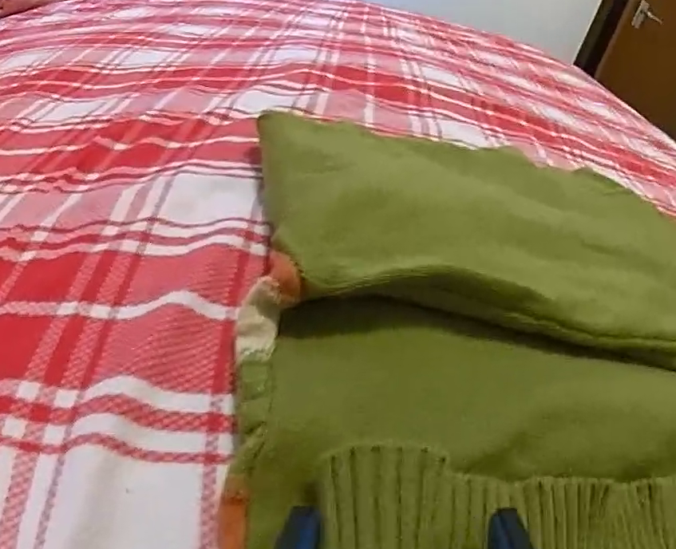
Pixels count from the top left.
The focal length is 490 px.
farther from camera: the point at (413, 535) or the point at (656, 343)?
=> The point at (656, 343)
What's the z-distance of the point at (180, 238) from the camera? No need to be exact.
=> 206 millimetres
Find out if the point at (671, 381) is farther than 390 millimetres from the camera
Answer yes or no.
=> No
